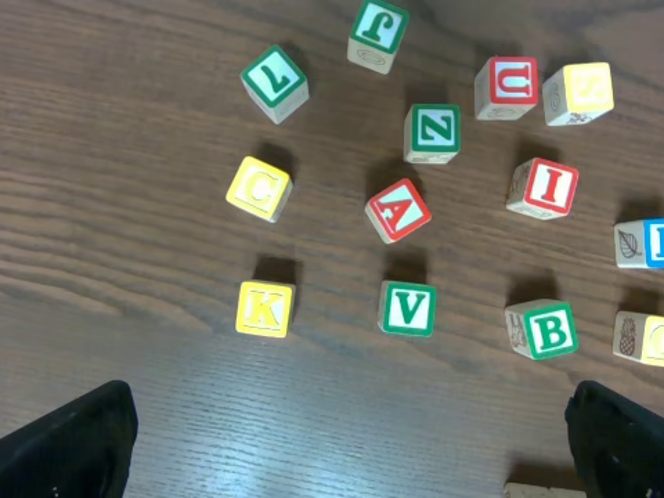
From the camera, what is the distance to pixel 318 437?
0.959ft

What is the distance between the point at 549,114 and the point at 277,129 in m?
0.182

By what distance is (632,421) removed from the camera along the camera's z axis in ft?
0.241

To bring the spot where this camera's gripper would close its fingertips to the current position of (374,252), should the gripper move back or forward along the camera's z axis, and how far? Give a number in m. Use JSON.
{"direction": "forward", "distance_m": 0.202}

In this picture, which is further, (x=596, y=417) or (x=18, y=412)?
(x=18, y=412)

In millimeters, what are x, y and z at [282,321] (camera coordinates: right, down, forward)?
(-29, 43, 265)

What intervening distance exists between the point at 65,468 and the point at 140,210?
0.802ft

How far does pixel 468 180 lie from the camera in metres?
0.299

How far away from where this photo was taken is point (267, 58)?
272 mm

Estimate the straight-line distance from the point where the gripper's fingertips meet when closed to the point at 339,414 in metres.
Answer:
0.211

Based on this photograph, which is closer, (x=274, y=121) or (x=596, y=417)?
(x=596, y=417)

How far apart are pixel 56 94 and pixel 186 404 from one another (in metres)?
0.221

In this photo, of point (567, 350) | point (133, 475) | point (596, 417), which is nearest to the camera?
point (596, 417)

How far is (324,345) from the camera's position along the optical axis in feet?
0.967

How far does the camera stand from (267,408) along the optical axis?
29.3 centimetres

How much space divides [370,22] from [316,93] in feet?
0.183

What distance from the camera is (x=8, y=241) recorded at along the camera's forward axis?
297mm

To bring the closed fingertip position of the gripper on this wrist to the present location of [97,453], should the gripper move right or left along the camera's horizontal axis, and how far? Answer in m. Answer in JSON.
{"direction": "left", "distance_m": 0.046}

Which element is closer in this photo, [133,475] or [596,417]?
[596,417]

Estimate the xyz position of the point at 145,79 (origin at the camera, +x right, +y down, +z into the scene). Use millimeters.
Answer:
(-123, -113, 301)

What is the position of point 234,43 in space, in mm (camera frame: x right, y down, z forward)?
(-65, -138, 303)

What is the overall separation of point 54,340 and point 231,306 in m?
0.116

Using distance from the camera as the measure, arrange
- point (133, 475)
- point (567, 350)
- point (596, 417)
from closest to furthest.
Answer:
point (596, 417) → point (567, 350) → point (133, 475)

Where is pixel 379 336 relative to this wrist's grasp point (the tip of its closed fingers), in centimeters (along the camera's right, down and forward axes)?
(2.9, 2.4, 20.0)

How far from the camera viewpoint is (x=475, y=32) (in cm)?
30.4

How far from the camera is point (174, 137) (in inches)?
11.81

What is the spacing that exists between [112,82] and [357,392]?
261 millimetres
